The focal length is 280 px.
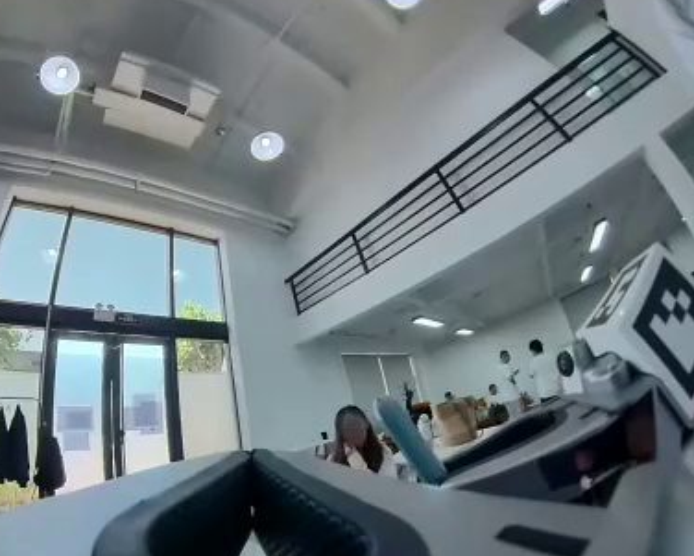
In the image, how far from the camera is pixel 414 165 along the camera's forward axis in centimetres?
403.8

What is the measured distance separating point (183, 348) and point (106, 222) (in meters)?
2.345

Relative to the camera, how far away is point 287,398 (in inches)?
153.90

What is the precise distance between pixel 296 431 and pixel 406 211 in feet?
11.626

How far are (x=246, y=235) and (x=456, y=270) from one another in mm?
3487

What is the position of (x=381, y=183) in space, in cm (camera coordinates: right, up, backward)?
(54.2, 140.5, -432.6)

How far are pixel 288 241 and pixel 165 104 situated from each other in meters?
3.235

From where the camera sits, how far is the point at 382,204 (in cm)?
421.6

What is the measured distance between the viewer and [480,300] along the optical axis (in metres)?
5.554

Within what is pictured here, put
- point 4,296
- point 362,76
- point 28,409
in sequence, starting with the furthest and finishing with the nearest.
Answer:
point 362,76 > point 4,296 > point 28,409

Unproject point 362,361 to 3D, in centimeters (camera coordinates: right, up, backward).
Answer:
(38.5, -175.5, -594.8)

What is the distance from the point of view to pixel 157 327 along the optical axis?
10.054 ft

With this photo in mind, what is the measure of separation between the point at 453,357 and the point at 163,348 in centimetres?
703.7

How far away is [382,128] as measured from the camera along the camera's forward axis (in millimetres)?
4436

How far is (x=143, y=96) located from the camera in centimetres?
237.9

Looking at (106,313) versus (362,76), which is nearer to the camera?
(106,313)

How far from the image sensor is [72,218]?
9.067 feet

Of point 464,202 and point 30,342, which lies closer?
point 30,342

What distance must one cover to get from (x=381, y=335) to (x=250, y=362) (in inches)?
135.27

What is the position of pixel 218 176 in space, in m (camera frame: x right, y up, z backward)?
(-2.338, 2.050, -4.914)

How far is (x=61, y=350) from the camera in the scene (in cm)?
199.9

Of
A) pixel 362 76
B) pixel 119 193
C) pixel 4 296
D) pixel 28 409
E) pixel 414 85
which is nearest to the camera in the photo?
pixel 28 409

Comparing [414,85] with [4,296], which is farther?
[414,85]
